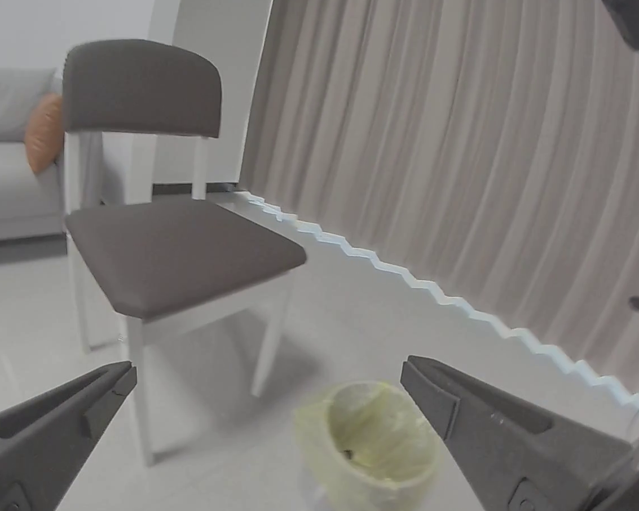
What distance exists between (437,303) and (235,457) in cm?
128.7

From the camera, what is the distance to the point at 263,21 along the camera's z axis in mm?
1931

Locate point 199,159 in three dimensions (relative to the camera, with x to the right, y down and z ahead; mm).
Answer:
(-318, -255, 710)

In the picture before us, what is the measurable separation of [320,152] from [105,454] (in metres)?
1.923

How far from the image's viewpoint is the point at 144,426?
419 millimetres

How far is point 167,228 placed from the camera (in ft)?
1.619

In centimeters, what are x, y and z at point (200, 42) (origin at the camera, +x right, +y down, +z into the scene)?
(-79.6, -152.2, 162.7)

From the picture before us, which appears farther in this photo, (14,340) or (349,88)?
(349,88)

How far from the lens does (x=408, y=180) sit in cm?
162.1

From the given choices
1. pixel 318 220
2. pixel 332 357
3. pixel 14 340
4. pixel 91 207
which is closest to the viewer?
pixel 91 207

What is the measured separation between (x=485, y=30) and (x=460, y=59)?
0.213 meters

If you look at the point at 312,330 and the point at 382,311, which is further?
the point at 382,311

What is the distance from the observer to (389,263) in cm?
181.8

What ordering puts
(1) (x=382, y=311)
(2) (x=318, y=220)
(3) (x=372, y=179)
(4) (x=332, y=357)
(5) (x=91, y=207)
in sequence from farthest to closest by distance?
(2) (x=318, y=220) → (3) (x=372, y=179) → (1) (x=382, y=311) → (4) (x=332, y=357) → (5) (x=91, y=207)

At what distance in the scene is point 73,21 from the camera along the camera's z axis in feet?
3.054

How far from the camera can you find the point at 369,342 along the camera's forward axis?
3.621 ft

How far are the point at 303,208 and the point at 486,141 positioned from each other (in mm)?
1247

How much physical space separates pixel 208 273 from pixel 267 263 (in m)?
0.112

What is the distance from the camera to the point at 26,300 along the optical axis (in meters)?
0.666

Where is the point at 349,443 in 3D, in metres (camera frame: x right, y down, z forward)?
(0.080, 0.413, 0.602)

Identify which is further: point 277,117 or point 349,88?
point 277,117

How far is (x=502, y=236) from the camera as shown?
140.2cm

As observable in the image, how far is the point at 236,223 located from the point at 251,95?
2061 mm
